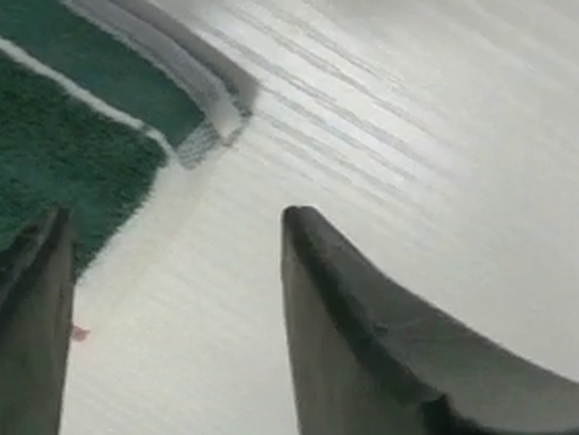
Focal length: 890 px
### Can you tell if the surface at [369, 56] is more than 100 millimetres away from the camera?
yes

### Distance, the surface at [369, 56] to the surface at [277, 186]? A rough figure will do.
Somewhere around 38 millimetres.

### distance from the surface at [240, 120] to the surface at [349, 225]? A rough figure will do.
That's roughly 36 millimetres.

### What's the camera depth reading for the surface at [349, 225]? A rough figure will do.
Looks like 205 millimetres.

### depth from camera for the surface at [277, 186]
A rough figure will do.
Somewhere near 201 millimetres.

